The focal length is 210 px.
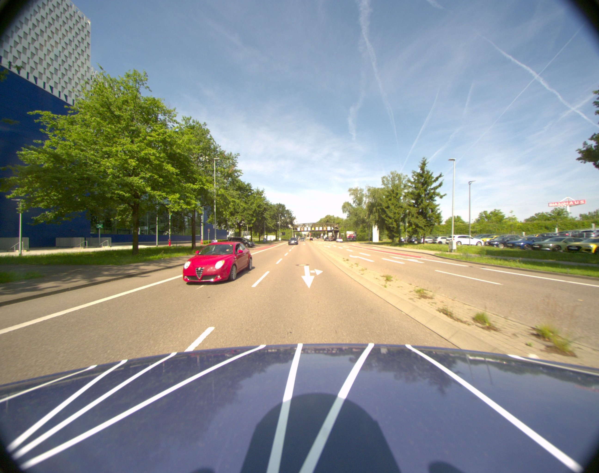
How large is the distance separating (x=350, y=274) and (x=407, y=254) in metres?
17.4

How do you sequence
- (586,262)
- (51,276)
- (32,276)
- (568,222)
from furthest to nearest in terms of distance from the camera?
1. (568,222)
2. (586,262)
3. (51,276)
4. (32,276)

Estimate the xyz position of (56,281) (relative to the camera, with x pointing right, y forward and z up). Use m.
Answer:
(-9.17, 7.91, -1.61)

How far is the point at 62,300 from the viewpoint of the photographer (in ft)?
20.1

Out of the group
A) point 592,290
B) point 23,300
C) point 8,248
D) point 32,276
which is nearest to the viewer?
point 23,300

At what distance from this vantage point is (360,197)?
65834mm

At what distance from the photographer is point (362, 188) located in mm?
71038

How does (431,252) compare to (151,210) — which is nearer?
(151,210)

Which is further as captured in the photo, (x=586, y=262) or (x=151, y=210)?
(x=151, y=210)

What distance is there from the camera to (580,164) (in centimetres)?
1147

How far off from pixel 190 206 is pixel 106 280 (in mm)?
10201

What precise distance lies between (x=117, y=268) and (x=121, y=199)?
7.60 meters

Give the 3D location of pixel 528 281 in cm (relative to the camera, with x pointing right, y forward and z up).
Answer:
(920, 850, -171)

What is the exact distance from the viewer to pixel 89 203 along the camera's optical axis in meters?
12.7

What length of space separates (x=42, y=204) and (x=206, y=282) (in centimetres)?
1685

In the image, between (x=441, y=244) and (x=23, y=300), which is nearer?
(x=23, y=300)

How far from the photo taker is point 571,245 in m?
17.5

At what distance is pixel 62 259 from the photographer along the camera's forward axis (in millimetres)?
14178

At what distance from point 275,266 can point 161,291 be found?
245 inches

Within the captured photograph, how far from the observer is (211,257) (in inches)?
356

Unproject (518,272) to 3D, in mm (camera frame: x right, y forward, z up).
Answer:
(11353, 10986, -1760)

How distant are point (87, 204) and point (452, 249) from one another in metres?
31.2

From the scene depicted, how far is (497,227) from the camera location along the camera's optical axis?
62234 mm
